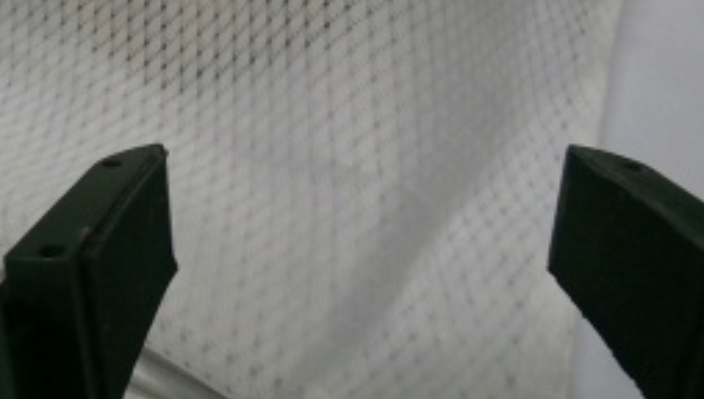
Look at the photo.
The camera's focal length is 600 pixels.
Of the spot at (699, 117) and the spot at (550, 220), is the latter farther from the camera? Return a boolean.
false
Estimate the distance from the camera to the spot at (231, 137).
204 millimetres
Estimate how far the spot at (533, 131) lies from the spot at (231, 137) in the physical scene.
105 millimetres
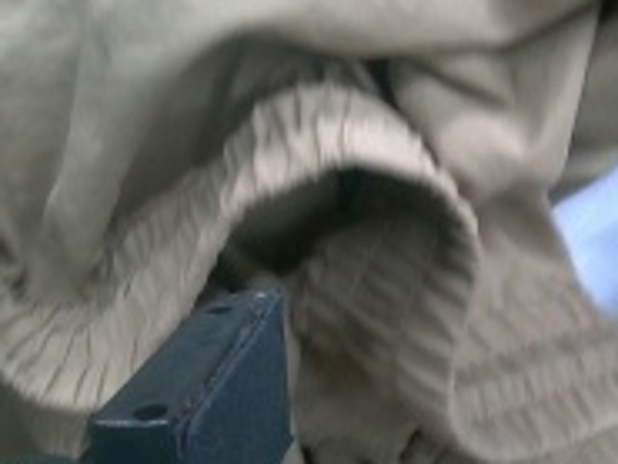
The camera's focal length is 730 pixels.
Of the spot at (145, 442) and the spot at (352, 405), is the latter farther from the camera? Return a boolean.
true
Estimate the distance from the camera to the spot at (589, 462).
210 millimetres
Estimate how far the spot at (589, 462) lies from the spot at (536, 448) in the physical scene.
22 millimetres
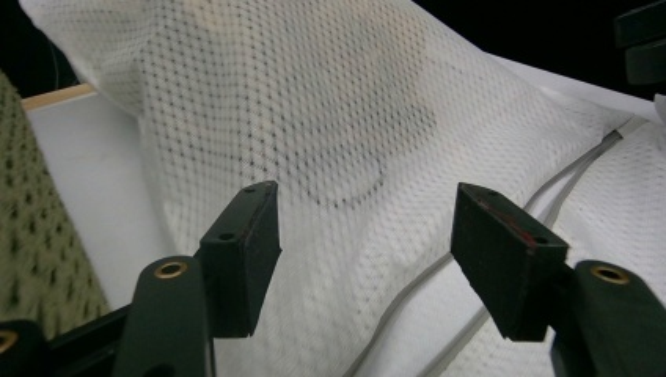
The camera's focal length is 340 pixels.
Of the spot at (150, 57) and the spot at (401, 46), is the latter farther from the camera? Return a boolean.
true
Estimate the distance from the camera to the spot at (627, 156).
260 millimetres
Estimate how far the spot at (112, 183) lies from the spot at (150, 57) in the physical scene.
95 millimetres
